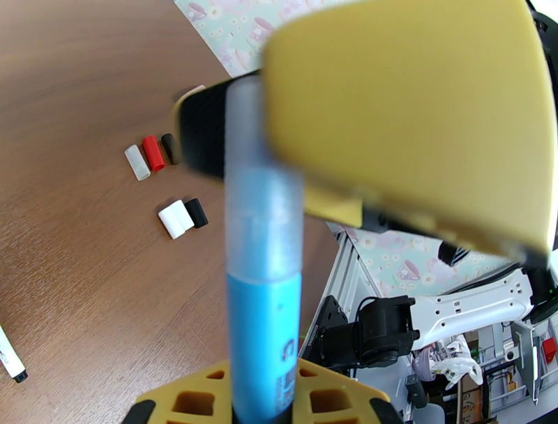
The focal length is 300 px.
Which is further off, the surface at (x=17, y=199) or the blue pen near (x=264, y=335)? surface at (x=17, y=199)
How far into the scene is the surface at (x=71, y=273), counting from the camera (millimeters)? 195
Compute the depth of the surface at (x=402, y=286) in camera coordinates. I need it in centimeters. 65
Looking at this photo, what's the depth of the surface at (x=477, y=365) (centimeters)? 56
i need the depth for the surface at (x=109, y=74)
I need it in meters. 0.29
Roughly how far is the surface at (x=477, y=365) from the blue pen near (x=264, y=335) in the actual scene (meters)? 0.87
